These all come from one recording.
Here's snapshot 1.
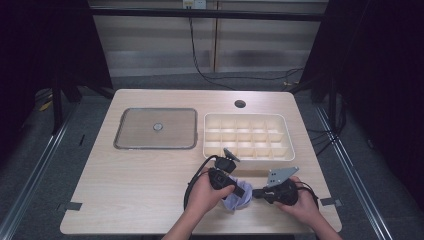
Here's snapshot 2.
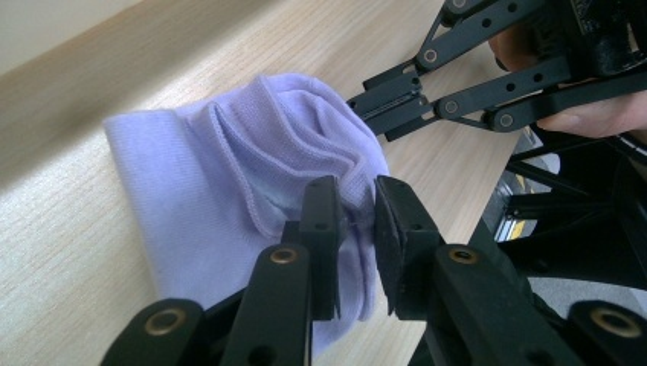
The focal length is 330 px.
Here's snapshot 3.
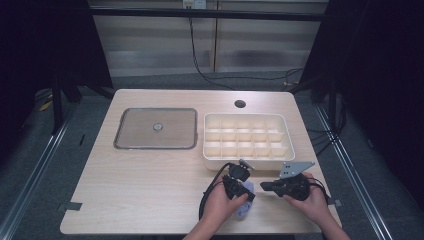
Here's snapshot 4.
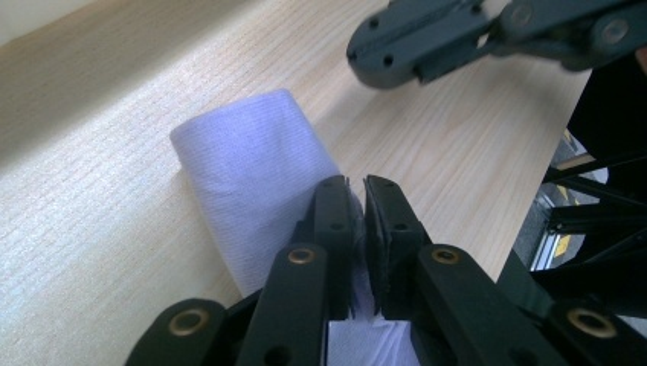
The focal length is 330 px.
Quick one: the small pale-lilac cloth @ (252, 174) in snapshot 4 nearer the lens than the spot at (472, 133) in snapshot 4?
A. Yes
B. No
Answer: A.
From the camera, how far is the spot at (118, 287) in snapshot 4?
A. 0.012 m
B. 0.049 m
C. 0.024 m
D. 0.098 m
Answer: D.
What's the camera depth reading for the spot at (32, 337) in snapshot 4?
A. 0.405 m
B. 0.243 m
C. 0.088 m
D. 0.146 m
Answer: C.
